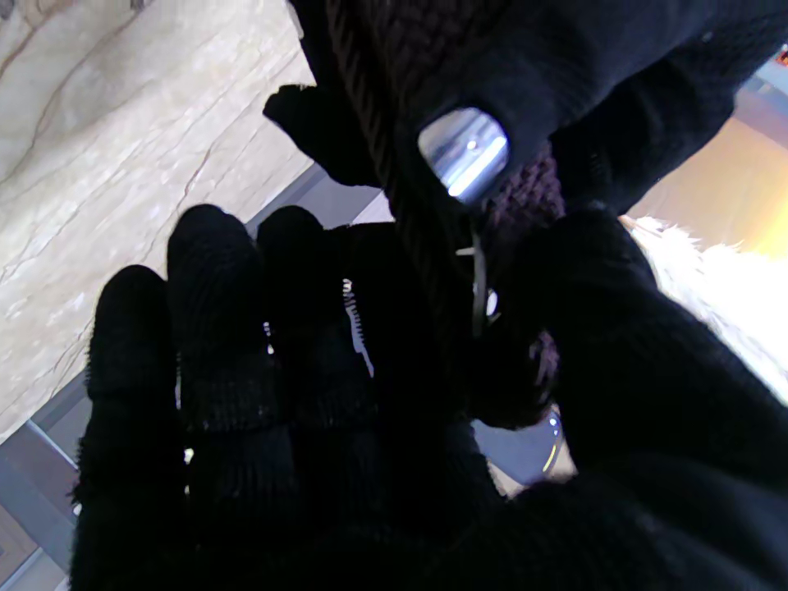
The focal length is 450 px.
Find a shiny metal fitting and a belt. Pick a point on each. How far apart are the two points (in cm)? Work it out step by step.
Shiny metal fitting: pixel (463, 151), depth: about 7.7 cm
Belt: pixel (522, 198), depth: about 8.9 cm
Gap in the image plane: about 1.6 cm
Depth gap = 8.9 - 7.7 = 1.2 cm
Straight-line distance = sqrt(gap in the image plane^2 + depth gap^2) = sqrt(1.6^2 + 1.2^2) = 2.0 cm
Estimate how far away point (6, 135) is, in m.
0.177
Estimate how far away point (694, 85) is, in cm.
10.5
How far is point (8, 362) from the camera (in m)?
0.295
